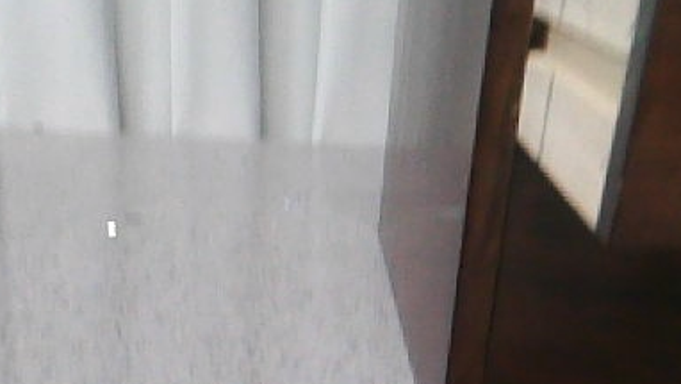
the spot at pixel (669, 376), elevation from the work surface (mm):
37
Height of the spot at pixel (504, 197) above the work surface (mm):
95
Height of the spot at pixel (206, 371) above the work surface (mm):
0
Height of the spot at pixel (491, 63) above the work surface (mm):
134
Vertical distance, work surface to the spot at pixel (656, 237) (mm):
115
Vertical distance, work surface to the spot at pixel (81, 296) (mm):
0
